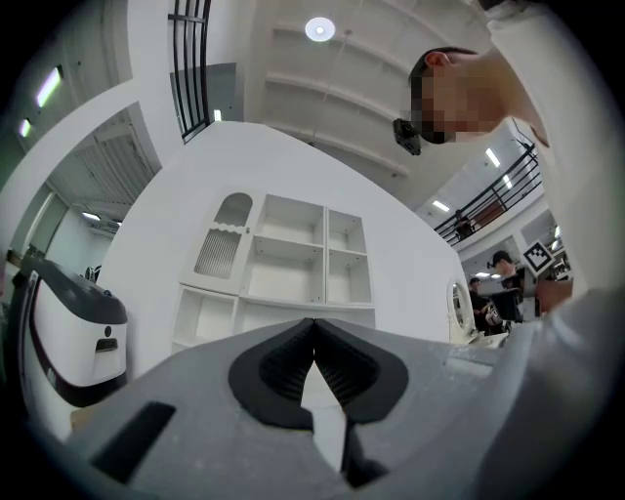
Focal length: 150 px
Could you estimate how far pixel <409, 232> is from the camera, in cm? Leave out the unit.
157
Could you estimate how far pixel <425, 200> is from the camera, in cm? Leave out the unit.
447
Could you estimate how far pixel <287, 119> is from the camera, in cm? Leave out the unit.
394
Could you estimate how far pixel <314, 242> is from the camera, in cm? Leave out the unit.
105
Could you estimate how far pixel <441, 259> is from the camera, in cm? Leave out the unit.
158
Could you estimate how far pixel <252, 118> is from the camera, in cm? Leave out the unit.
323
